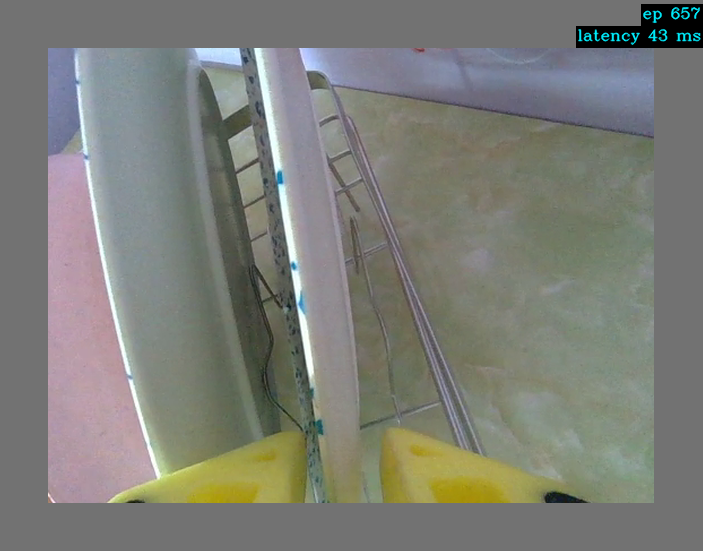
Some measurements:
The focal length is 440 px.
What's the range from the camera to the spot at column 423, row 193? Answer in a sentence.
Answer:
The camera is separated from the spot at column 423, row 193 by 13.0 inches.
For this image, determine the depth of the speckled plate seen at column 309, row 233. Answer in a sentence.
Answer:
From the lens, the speckled plate seen at column 309, row 233 is about 2.6 inches away.
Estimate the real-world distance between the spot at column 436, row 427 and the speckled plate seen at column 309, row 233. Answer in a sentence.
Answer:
The distance separating the spot at column 436, row 427 and the speckled plate seen at column 309, row 233 is roughly 8.7 inches.
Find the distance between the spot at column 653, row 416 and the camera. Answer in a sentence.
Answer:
The spot at column 653, row 416 lies at roughly 8.6 inches from the camera.
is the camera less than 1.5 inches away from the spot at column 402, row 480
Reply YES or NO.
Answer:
NO
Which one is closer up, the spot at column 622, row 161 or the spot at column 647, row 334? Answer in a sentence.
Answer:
Between the spot at column 622, row 161 and the spot at column 647, row 334, the lens is nearest to the spot at column 647, row 334.
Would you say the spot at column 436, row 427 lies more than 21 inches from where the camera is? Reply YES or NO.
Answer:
NO
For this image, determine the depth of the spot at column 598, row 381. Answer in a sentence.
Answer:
The spot at column 598, row 381 lies at roughly 9.2 inches from the camera.
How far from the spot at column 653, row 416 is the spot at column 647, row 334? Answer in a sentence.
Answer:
The real-world distance between the spot at column 647, row 334 and the spot at column 653, row 416 is approximately 1.6 inches.
